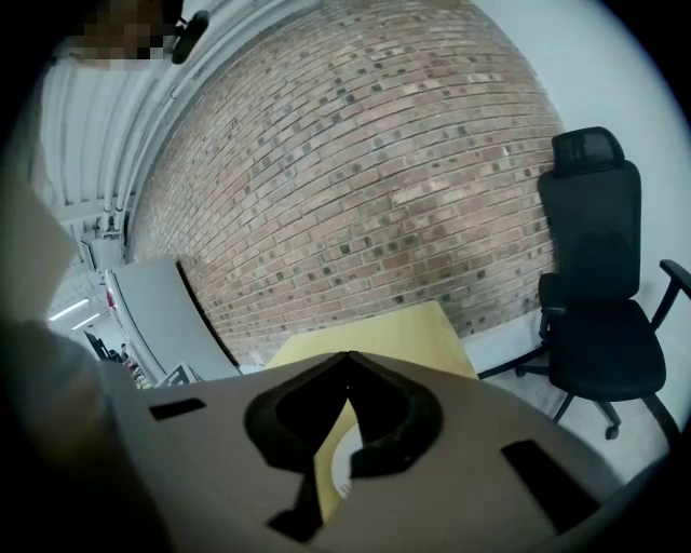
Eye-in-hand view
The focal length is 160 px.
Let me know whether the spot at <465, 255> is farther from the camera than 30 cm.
Yep

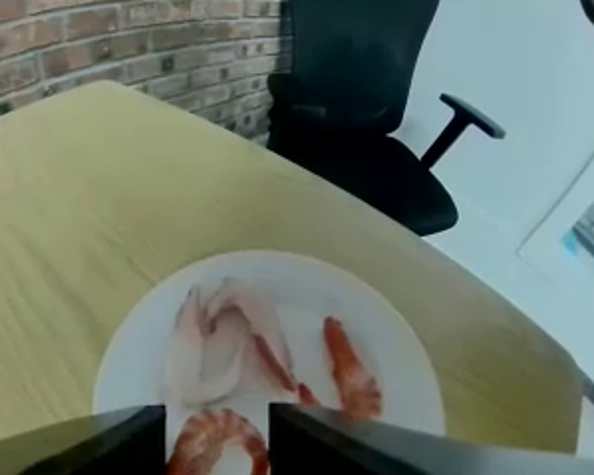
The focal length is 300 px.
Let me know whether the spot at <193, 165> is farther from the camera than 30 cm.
Nope

